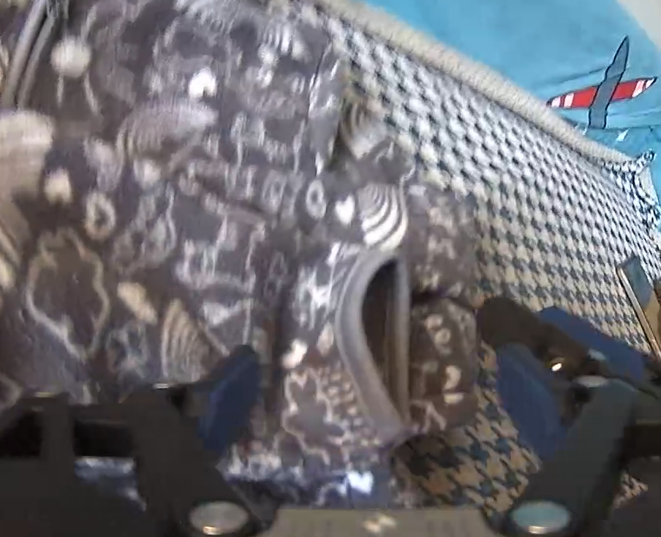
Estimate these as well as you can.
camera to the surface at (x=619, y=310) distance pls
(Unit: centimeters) Approximately 50.8cm.
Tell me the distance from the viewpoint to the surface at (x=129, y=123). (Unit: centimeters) 21.4cm.
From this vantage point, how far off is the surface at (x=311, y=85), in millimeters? I'd estimate 289mm.
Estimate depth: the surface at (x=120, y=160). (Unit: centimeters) Around 17.9cm.
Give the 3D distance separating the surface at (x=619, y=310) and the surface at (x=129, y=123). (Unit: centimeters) Around 49.5cm, point to point.
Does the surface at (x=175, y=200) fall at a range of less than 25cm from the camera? Yes
